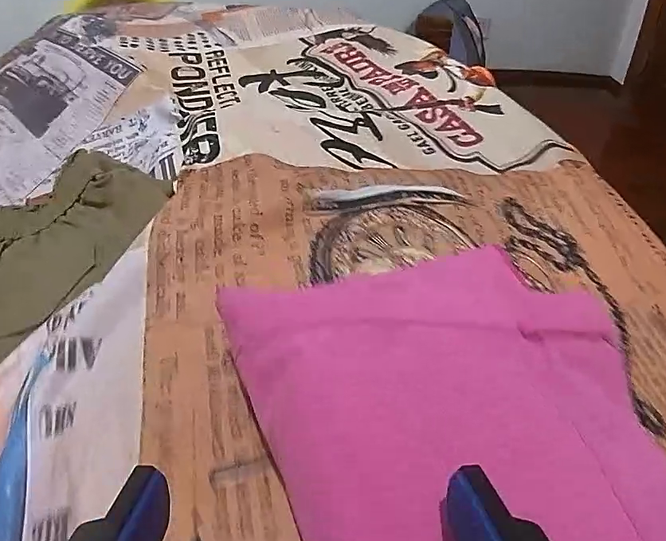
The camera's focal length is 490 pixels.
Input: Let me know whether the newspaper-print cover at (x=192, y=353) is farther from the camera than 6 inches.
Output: yes
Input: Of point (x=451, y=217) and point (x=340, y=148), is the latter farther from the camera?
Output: yes
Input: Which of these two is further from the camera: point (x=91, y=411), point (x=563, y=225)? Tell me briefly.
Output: My answer is point (x=563, y=225).
